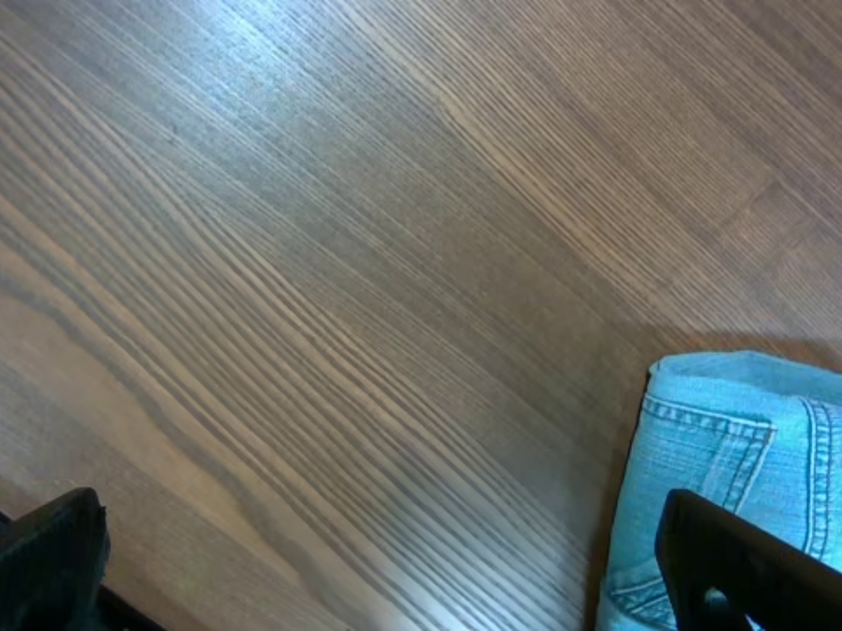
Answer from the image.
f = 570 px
Prompt: Which side would I find the denim on relative to my fingers, left or right?
Response: right

Prompt: Quick one: fingertip distance to the pocket @ column 699, row 447 in mm? Number only.
Response: 265

